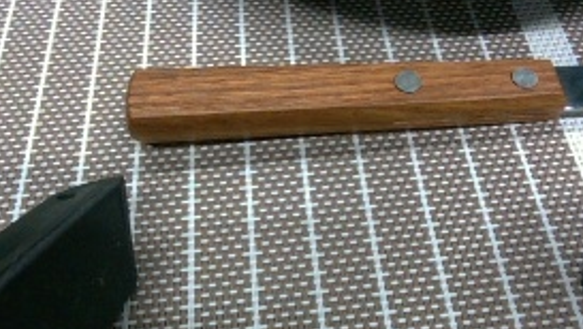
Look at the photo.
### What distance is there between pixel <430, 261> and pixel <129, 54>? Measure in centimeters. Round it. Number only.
9

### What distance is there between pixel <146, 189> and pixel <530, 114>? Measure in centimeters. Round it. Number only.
9

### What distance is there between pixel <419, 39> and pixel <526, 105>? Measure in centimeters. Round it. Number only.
4

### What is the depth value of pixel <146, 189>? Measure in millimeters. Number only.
108

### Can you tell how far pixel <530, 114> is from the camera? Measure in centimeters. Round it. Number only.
11

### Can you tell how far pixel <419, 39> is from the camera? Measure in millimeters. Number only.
126

